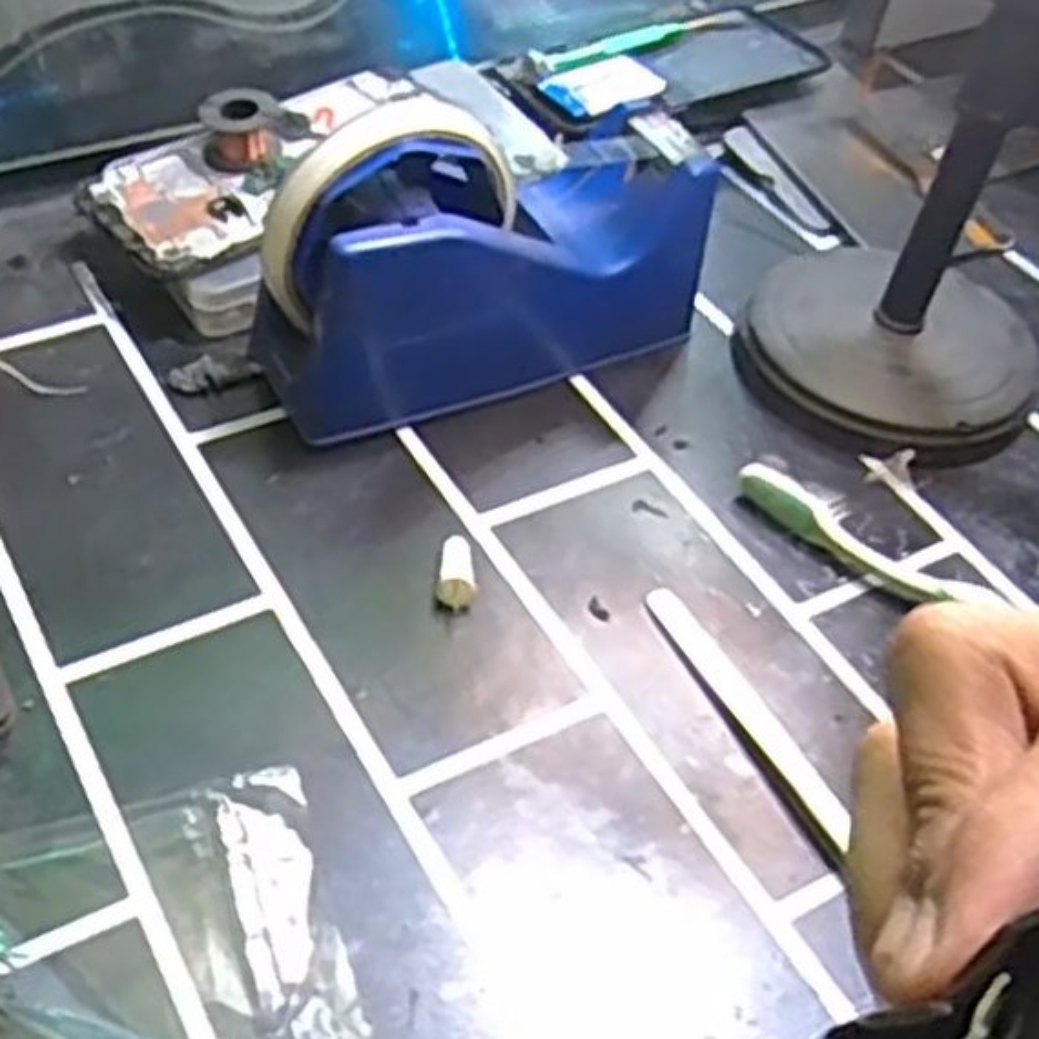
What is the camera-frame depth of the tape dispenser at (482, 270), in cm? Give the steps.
Edge pixels: (255, 309), (718, 182)
Real span across the line of sight ≈ 16.3 cm
Apparent span = √((718 − 255)² + (309 − 182)²) = 480 px
Focal length ≈ 1280 px
Depth = focal length × real span ÷ apparent span = 1280 × 16.3 ÷ 480 = 43.5 cm
